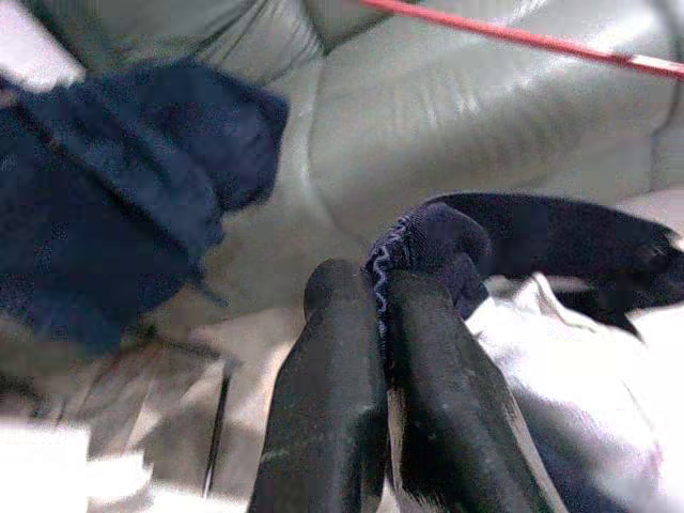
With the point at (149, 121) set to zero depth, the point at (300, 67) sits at 0.505m.
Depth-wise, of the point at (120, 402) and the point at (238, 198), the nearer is the point at (238, 198).
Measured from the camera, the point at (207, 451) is 0.900m away.
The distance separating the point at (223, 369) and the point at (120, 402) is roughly 0.338m.
